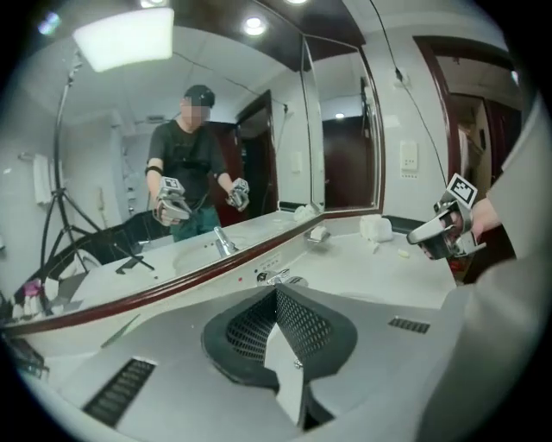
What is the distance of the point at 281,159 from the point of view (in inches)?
41.96

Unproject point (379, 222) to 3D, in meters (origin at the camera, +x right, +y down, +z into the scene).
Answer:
(0.523, 0.015, 0.545)

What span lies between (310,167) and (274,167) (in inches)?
14.59

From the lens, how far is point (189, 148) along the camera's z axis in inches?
27.60

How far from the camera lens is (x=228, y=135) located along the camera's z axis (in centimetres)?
144.3

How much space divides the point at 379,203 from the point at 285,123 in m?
0.905

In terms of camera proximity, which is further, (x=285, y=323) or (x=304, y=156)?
(x=304, y=156)

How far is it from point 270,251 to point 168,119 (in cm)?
199.1

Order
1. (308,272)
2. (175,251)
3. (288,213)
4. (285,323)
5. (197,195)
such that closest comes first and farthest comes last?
(285,323), (308,272), (175,251), (197,195), (288,213)

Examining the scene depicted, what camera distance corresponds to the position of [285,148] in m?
1.006

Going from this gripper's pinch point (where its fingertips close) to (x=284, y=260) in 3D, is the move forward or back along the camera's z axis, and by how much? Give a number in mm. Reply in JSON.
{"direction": "forward", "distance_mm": 336}

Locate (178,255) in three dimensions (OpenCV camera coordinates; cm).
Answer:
(-48.8, 18.3, 56.8)

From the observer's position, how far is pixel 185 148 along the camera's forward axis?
0.682 metres

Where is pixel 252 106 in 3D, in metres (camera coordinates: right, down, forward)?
(-0.233, -1.230, 1.151)

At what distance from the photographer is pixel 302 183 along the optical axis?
0.988m

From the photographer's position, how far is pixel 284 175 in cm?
110.0

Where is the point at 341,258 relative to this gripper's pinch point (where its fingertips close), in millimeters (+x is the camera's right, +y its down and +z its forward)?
(259, 102, 361)

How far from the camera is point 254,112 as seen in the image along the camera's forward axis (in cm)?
123.3

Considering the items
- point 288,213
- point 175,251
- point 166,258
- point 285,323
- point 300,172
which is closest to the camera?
point 285,323

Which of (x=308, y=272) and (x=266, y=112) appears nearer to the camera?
(x=308, y=272)

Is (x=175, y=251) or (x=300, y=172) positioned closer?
(x=175, y=251)

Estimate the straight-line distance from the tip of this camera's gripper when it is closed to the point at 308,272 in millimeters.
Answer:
353

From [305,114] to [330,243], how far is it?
901 millimetres

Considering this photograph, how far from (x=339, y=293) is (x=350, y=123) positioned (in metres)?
1.092

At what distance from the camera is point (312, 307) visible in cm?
6.7

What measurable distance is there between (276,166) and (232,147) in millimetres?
826

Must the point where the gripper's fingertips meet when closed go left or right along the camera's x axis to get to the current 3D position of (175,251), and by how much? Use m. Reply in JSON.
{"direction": "left", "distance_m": 0.543}
